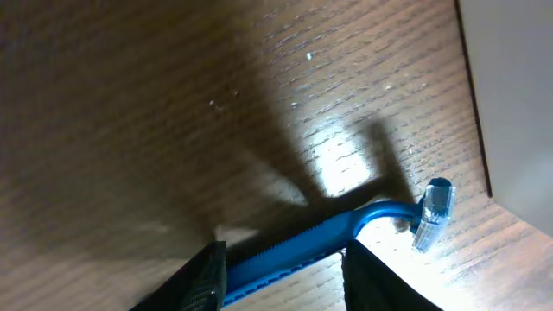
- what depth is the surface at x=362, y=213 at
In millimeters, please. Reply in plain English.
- The depth of the surface at x=362, y=213 is 99 mm.
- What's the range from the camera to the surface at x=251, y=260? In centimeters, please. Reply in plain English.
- The camera sees the surface at x=251, y=260 at a depth of 10.1 cm.
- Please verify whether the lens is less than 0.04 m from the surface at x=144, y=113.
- nope
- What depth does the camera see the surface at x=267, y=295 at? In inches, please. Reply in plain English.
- The distance from the camera to the surface at x=267, y=295 is 4.4 in.
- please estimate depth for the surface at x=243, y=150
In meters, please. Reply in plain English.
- From where the picture was taken, the surface at x=243, y=150 is about 0.087 m away.
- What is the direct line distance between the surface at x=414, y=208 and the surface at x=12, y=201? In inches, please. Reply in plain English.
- Between the surface at x=414, y=208 and the surface at x=12, y=201, the distance is 5.0 in.
